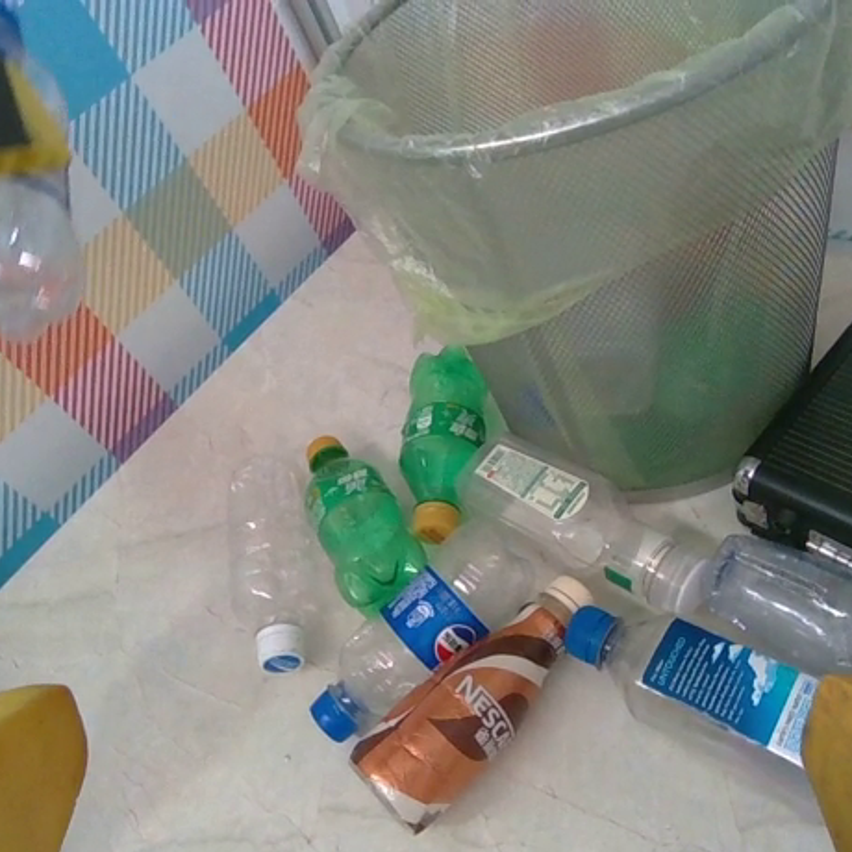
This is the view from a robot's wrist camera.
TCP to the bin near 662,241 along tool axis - 25.0cm.
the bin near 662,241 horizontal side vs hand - Right.
